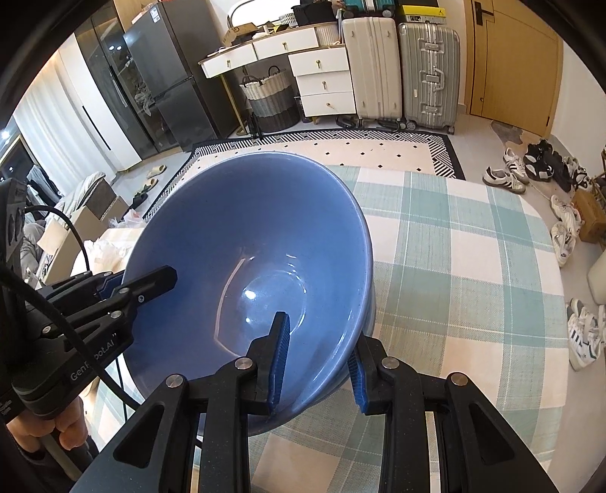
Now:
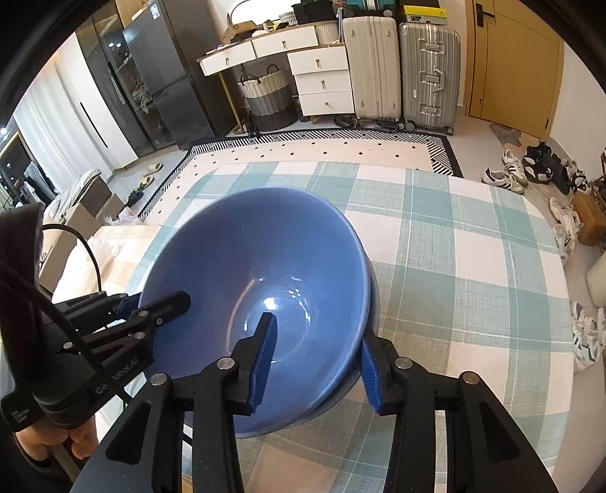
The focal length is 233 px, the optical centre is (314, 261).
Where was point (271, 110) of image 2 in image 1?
[273, 111]
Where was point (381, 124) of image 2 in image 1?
[383, 124]
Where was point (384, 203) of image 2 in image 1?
[383, 205]
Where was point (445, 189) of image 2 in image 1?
[443, 191]
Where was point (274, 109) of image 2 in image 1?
[276, 110]
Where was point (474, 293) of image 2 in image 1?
[469, 291]
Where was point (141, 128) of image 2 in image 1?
[144, 131]
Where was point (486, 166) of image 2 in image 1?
[487, 165]
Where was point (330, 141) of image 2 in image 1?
[333, 141]
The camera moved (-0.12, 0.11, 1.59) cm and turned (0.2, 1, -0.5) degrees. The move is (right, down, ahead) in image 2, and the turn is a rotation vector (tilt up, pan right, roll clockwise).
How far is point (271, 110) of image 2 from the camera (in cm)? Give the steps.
In image 1: (273, 111)
Lens distortion: too large to triangulate
Depth ≈ 128.1 cm
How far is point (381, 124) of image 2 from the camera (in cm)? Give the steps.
In image 1: (383, 124)
Lens distortion: too large to triangulate
Depth ≈ 115.9 cm
